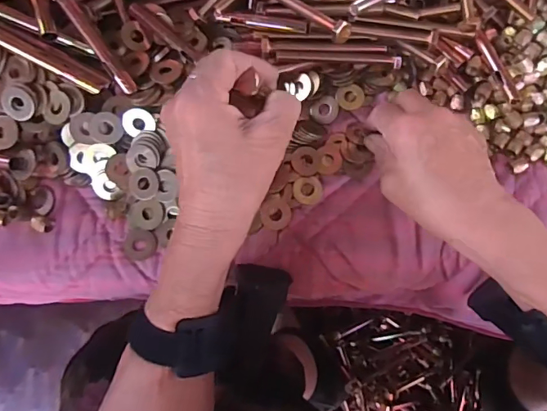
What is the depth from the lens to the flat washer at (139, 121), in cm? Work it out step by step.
Edges: (121, 122), (156, 122)
Real span across the view ≈ 2.7 cm
Span in pixels = 156 − 121 = 35 px
Focal length ≈ 460 px
Distance from the camera = focal length × real span / span in pixels = 460 × 2.7 / 35 = 35.5 cm
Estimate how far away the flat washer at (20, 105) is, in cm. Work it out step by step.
Edges: (18, 85), (18, 122)
Real span across the view ≈ 2.7 cm
Span in pixels = 122 − 85 = 37 px
Distance from the camera = focal length × real span / span in pixels = 460 × 2.7 / 37 = 33.6 cm
